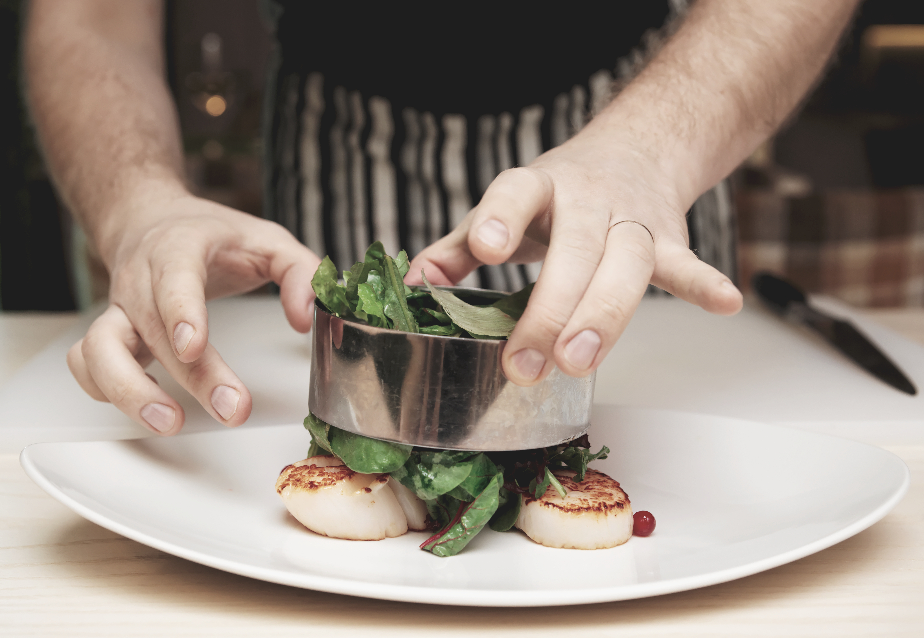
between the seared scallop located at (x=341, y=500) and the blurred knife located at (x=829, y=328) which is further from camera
blurred knife
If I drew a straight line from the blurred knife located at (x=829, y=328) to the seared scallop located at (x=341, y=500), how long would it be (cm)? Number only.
40
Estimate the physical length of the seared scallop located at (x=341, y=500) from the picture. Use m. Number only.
0.04
